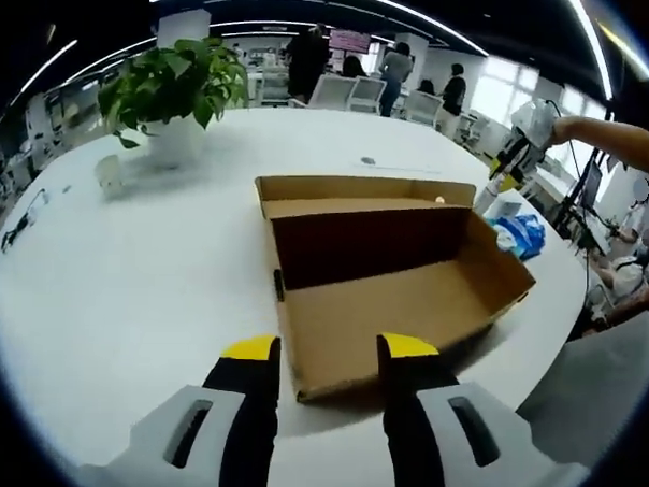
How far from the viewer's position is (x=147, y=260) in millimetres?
248

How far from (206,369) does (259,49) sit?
21.107 feet

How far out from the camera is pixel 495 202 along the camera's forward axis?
1.399 ft

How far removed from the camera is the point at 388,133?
2.571 ft

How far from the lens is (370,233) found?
0.25 meters

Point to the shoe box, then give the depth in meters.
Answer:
[393,276], 0.289 meters

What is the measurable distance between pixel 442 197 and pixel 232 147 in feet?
1.66

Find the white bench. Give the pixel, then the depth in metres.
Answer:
(140, 282), 0.223 metres

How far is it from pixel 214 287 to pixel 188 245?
0.09 metres

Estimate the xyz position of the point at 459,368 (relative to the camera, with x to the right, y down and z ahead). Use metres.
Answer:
(0.156, 0.148, 0.203)

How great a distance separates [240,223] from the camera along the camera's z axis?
0.33 m

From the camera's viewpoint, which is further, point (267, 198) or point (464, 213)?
point (267, 198)

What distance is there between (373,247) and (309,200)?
0.14m

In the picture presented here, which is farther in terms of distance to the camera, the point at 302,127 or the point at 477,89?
the point at 477,89

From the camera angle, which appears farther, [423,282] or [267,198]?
[267,198]

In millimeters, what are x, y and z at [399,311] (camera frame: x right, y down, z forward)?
(88, 81, 252)

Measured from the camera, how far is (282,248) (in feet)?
0.75

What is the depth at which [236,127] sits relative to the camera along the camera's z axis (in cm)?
64.3

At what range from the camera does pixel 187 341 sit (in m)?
0.19
